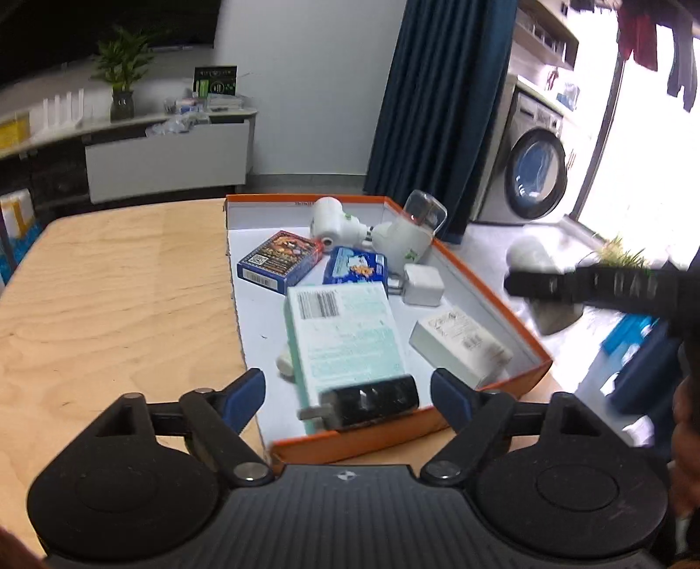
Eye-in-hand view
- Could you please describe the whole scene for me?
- A shallow white tray with an orange rim sits on a light wooden table, holding several small boxes, some white plastic items and a black cylindrical object, with a dark gripper in the foreground. Behind the table are a low cabinet with a potted plant, a dark blue curtain and a front-loading washing machine. At the right edge, a hand is partly visible near another dark device holding a blurry white object.
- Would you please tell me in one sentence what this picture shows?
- A dark gripper faces an orange-rimmed tray of small boxes and other items on a wooden table in a room with a curtain and a washing machine.
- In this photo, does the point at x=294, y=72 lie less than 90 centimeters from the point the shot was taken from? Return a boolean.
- False
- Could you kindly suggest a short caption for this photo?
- Tray of assorted items on a wooden table
